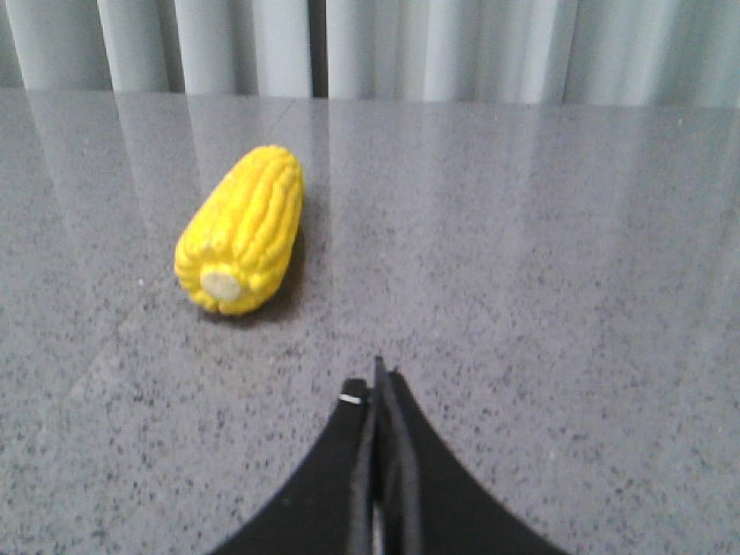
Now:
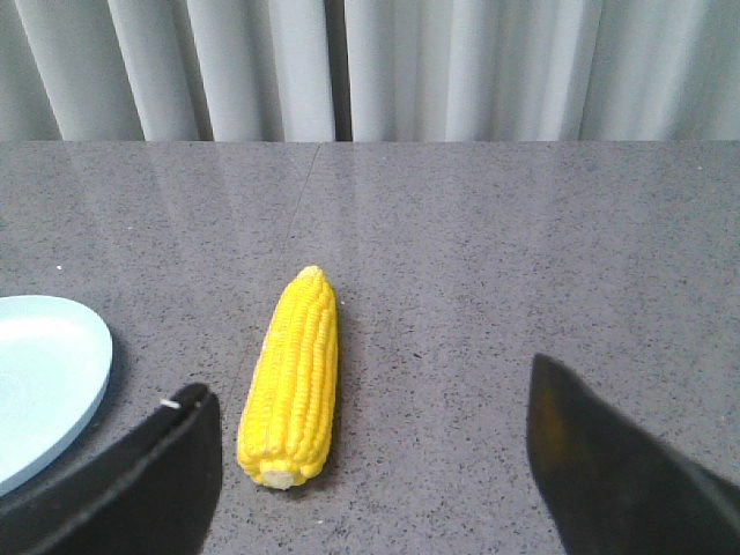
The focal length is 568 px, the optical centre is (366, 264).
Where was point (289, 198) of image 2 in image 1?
[260, 128]
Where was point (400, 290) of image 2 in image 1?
[373, 188]
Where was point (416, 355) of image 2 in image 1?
[389, 230]
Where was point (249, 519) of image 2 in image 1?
[183, 343]
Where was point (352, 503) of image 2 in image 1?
[308, 332]
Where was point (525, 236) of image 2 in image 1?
[506, 157]
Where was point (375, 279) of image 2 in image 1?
[346, 180]
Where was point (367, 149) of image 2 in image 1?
[343, 102]
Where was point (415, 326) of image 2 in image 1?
[389, 211]
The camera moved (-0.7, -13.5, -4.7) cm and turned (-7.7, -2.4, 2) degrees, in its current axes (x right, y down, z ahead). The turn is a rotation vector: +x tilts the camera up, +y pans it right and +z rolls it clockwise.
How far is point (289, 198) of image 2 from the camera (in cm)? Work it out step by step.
Same point in image 1: (260, 128)
Lens distortion: small
With the camera's turn undone = (260, 128) rotated by (7.7, 2.4, -2) degrees = (274, 49)
Shift in y = 49 - 198 = -149 px
Pixels from centre = 49 - 264 = -215 px
Depth = (focal length · move down - pixels from centre · move ahead) / shift = (568 · (-13.5) - (-215) · (-4.7)) / (-149) = (-7668 - 1010.5) / (-149) = -8678.5 / (-149) = 58.2 cm
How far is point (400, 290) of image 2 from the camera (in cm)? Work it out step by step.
Same point in image 1: (373, 188)
Lens distortion: small
With the camera's turn undone = (373, 188) rotated by (7.7, 2.4, -2) degrees = (393, 108)
Shift in y = 108 - 290 = -182 px
Pixels from centre = 108 - 264 = -156 px
Depth = (focal length · move down - pixels from centre · move ahead) / shift = (568 · (-13.5) - (-156) · (-4.7)) / (-182) = (-7668 - 733.2) / (-182) = -8401.2 / (-182) = 46.2 cm
